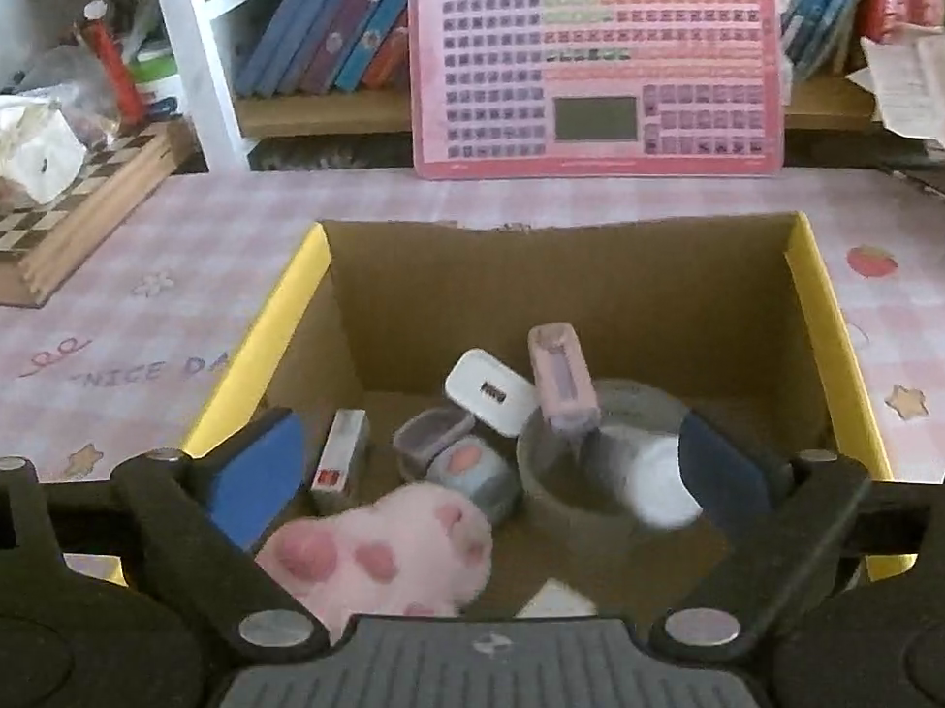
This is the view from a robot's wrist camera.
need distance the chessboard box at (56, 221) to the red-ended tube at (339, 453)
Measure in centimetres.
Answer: 39.6 centimetres
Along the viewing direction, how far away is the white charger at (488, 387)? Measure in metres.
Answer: 0.333 metres
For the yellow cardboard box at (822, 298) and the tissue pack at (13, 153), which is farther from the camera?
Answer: the tissue pack
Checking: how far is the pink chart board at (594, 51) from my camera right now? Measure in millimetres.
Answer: 582 millimetres
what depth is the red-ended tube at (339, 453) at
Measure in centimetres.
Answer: 34.1 centimetres
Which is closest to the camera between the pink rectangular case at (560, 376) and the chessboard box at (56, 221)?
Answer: the pink rectangular case
